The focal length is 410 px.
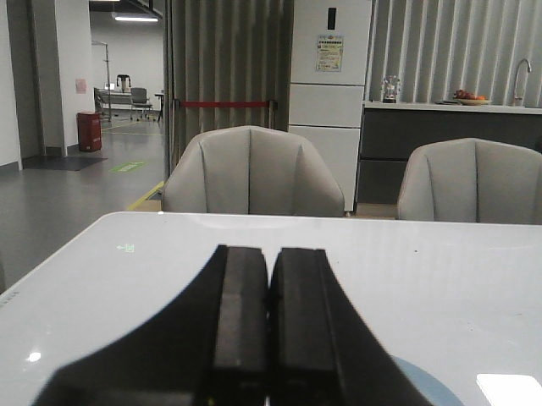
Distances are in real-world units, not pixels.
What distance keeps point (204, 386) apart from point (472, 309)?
58.1 cm

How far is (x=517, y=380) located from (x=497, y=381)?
20 millimetres

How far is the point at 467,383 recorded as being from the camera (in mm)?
413

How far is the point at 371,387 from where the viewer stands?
69 mm

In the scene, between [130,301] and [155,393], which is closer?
[155,393]

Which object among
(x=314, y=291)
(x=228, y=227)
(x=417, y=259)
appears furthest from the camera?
(x=228, y=227)

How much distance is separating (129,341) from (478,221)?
47.41 inches

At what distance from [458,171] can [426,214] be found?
164 millimetres

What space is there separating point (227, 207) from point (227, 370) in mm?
1133

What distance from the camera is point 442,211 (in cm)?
110.6

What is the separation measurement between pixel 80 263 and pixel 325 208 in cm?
65.5

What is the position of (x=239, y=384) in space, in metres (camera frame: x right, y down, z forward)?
(-0.006, 0.034, 0.072)

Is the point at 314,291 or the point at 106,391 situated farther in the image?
the point at 314,291

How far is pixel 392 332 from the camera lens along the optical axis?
1.631ft

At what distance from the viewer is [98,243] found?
0.739 m

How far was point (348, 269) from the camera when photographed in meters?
0.670

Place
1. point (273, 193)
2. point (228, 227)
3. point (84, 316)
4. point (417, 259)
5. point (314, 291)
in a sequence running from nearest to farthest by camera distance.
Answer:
point (314, 291) < point (84, 316) < point (417, 259) < point (228, 227) < point (273, 193)

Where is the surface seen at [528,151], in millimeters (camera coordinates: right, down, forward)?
(682, -86, 1112)

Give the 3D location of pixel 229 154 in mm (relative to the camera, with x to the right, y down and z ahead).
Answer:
(-124, -87, 1210)

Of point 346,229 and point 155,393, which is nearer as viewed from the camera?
point 155,393

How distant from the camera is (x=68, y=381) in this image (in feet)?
0.203

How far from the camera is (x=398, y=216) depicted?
1.031 metres

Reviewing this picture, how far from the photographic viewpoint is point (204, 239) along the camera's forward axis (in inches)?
30.59
